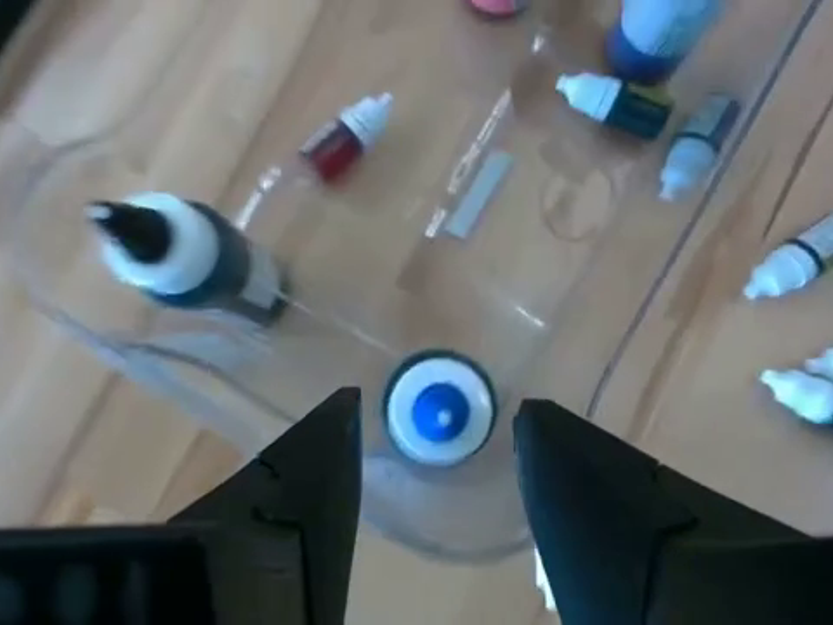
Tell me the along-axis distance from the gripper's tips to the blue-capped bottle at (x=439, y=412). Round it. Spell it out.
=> Twelve centimetres.
